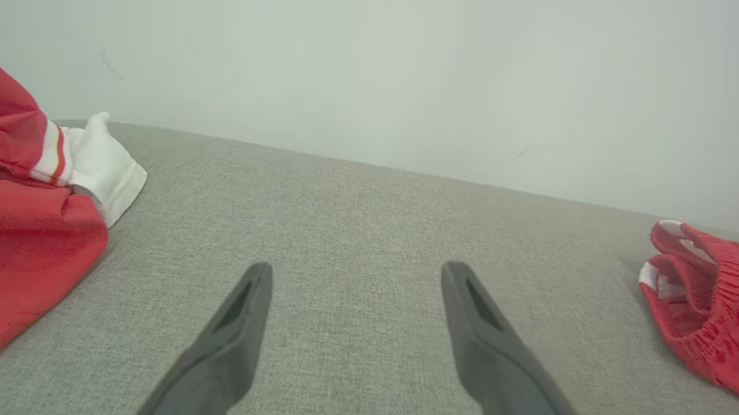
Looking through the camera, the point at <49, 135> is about 23.8 cm away.
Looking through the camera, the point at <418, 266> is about 28.1 cm away.
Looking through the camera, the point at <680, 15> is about 55.8 cm away.
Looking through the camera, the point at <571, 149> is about 62.9 cm away.
